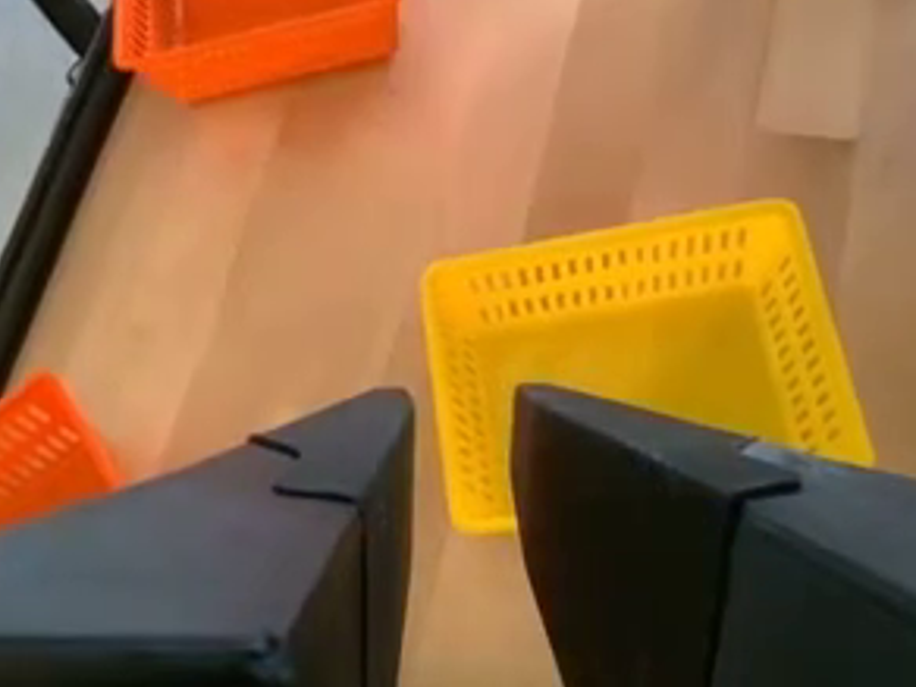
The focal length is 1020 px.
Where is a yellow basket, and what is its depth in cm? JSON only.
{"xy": [650, 337], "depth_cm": 45.1}
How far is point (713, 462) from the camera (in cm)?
7.0
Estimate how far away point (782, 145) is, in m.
0.48
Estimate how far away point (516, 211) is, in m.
0.50
